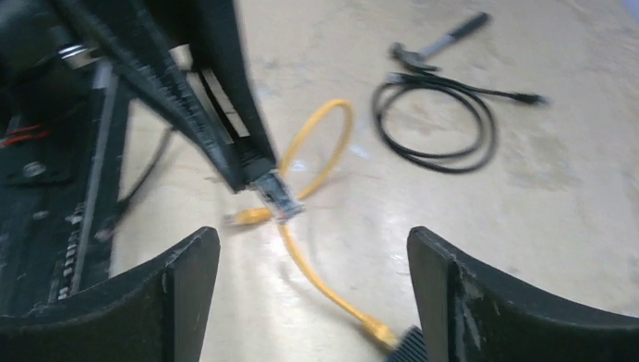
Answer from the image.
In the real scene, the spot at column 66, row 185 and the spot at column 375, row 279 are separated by 317 millimetres, point to point.
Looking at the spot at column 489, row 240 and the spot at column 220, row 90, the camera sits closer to the spot at column 220, row 90.
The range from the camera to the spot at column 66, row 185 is 395 millimetres.
